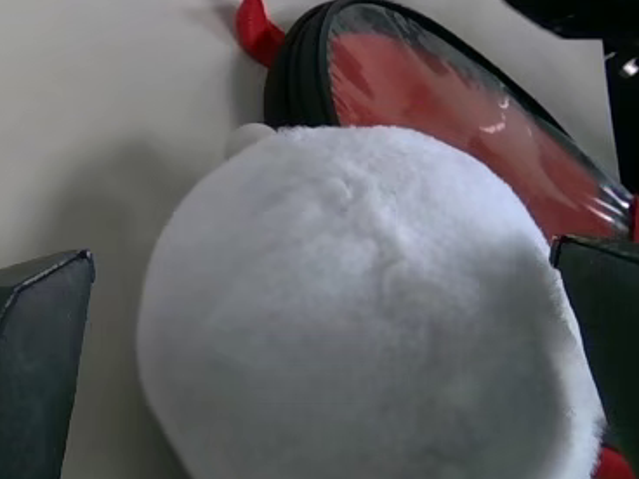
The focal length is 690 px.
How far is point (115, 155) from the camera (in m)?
0.164
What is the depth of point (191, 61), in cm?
20.6
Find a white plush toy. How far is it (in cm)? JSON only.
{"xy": [370, 339], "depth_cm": 9.2}
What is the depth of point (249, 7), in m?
0.227
